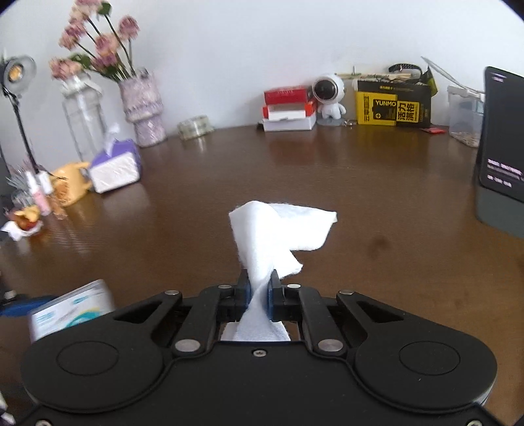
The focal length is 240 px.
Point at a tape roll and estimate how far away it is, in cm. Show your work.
Location: (195, 126)
Edges: (178, 134), (210, 122)
Size in pixels = sqrt((210 - 178)**2 + (134 - 122)**2) = 34 px
Real size ~ 9.7 cm
Depth = focal length * real size / size in pixels = 240 * 9.7 / 34 = 68.5 cm
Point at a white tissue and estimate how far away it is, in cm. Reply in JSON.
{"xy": [278, 226], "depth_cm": 14.3}
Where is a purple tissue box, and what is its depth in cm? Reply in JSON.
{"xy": [115, 167], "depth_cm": 40.2}
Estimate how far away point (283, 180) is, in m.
0.333
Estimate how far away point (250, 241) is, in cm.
12.9
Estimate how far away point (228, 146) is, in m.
0.519
